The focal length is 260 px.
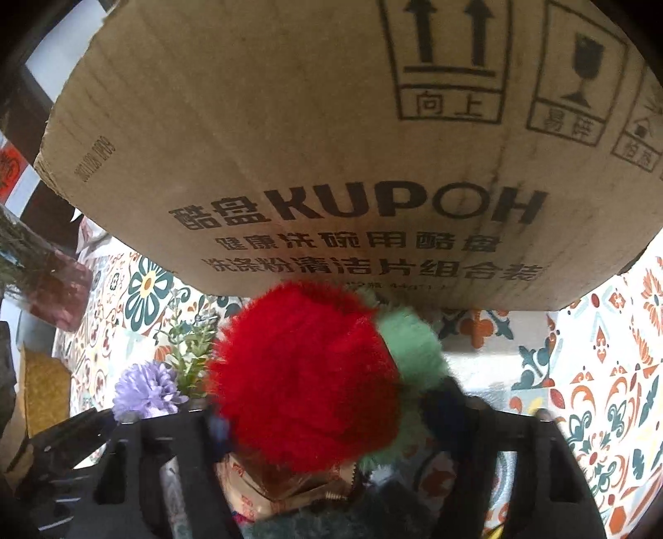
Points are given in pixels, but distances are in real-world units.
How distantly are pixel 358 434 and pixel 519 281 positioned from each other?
0.08 metres

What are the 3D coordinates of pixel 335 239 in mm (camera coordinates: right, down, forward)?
(0, -13, 72)

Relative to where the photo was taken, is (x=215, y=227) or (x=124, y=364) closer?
(x=215, y=227)

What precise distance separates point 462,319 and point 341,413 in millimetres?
86

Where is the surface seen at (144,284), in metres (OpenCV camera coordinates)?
(-0.195, -0.001, 0.208)

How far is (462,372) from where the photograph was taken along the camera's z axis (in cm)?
11.1

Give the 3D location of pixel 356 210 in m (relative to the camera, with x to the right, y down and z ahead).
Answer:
(0.005, -0.018, 0.058)

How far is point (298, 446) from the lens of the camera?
0.226 ft

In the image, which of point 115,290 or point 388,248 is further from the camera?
point 115,290

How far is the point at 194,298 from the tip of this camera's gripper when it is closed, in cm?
12.3

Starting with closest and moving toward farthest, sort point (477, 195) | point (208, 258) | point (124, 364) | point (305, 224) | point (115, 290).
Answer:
point (477, 195), point (305, 224), point (208, 258), point (124, 364), point (115, 290)

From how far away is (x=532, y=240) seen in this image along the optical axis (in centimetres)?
5.3

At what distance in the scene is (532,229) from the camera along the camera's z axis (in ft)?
0.16

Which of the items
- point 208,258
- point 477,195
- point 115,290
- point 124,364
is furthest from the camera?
point 115,290

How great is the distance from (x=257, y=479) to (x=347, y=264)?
9.5 centimetres

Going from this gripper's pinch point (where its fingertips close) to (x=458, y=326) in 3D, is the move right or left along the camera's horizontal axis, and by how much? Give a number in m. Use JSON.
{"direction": "right", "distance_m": 0.063}

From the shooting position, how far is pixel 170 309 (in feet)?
0.60

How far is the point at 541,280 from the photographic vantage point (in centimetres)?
7.3

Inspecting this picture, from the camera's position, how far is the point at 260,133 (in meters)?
0.04

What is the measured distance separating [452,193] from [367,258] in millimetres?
39

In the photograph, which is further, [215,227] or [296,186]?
[215,227]

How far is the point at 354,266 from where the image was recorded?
88 millimetres

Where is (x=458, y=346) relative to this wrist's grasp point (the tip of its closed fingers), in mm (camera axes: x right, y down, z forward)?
(62, -6, -12)

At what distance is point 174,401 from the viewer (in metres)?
0.10

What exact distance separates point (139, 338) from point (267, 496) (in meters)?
0.19

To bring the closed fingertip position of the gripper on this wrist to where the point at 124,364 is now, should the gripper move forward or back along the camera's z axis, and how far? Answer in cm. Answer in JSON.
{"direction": "forward", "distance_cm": 4.8}

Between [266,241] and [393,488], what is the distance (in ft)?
0.40
